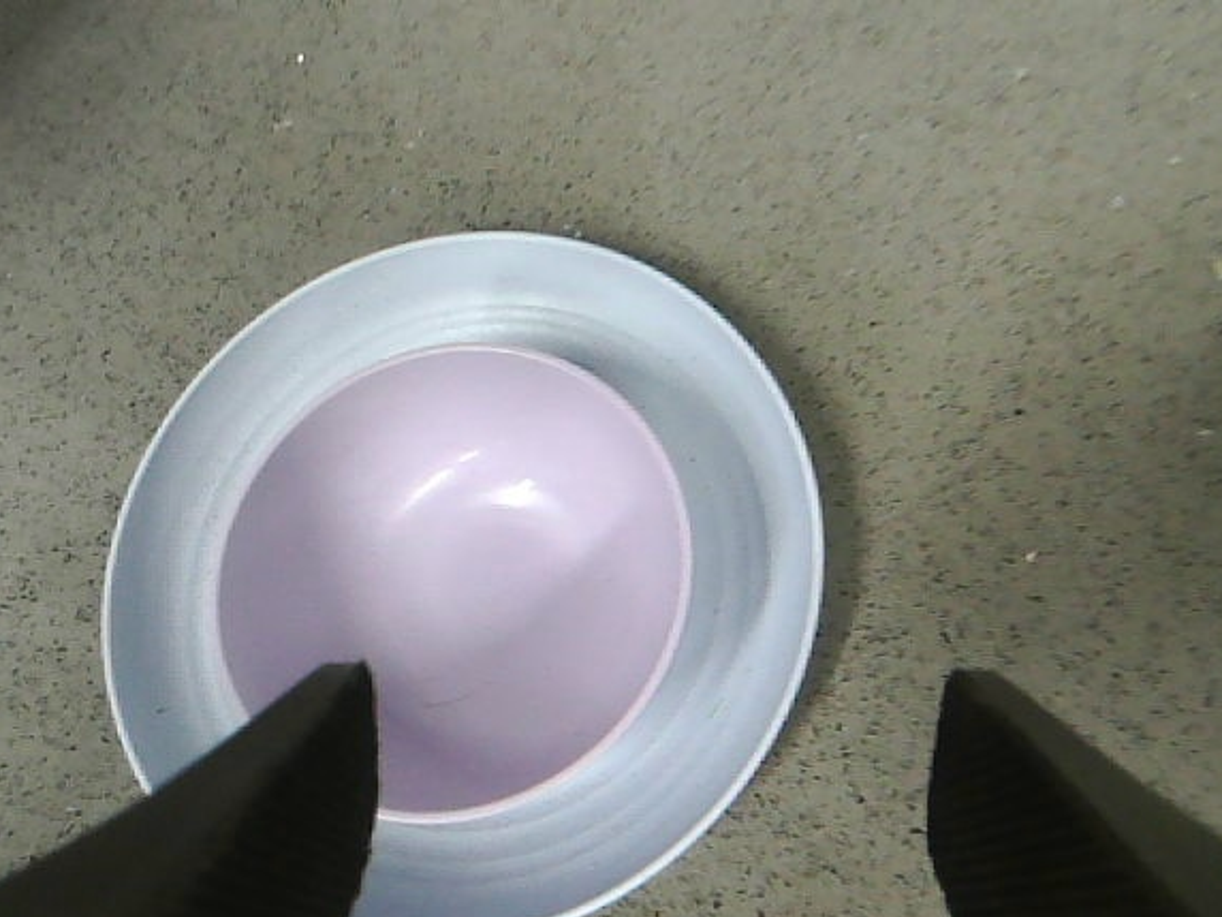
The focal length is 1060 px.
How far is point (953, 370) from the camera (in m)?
0.364
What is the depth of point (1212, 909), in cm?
7.3
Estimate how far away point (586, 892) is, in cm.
29.4
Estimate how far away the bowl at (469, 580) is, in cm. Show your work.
Real size: about 13.2 cm
Edges: (286, 436), (635, 711)
Size in pixels = sqrt((635 - 286)^2 + (711 - 436)^2) = 444 px
Depth = focal length * real size / size in pixels = 1060 * 13.2 / 444 = 31.5 cm
